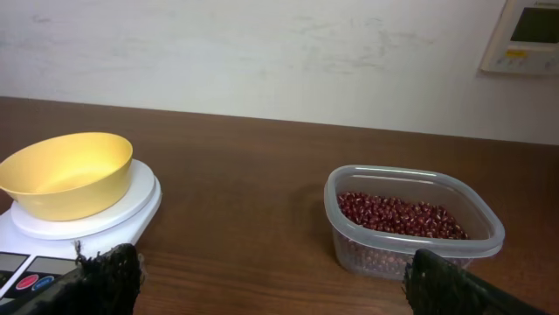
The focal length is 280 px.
end effector to the pale yellow bowl near (x=65, y=176) axial (mm): 219
distance from fingertips to the scale near (x=37, y=249) (mm): 291
the pale yellow bowl near (x=65, y=176) lateral offset (mm): 252 to the left
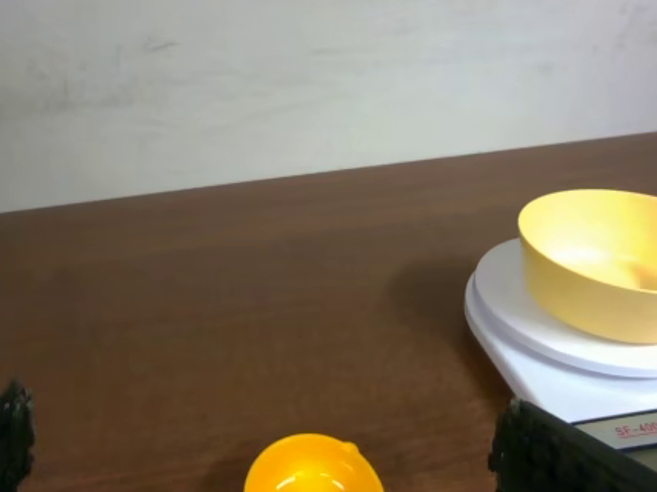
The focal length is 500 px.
end effector to the pale yellow bowl near (x=637, y=263) axial (mm): 222
distance from fingertips to the small yellow scoop near (x=313, y=483) (mm): 169
the pale yellow bowl near (x=637, y=263) lateral offset (mm): 245 to the right
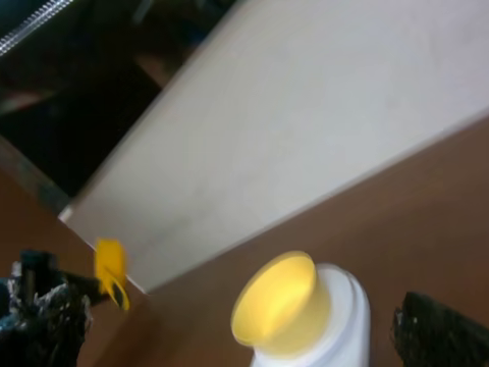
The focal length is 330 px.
end effector to the pale yellow bowl near (x=282, y=307) axial (mm): 237
the pale yellow bowl near (x=282, y=307) lateral offset (mm): 45 to the right
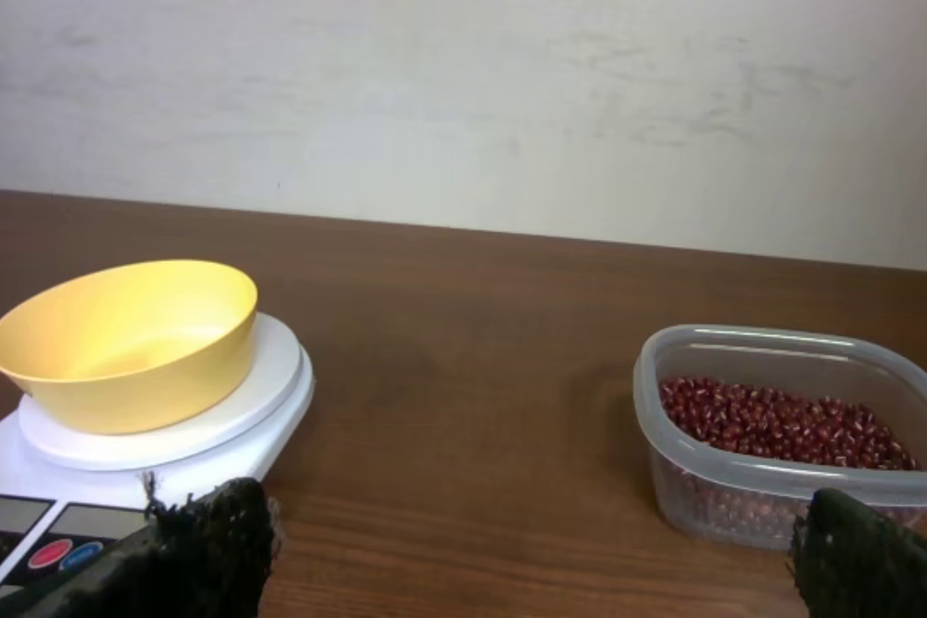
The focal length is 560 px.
end effector to the scale near (x=71, y=491) axial (mm): 133
the scale near (x=71, y=491) lateral offset (mm): 228 to the left
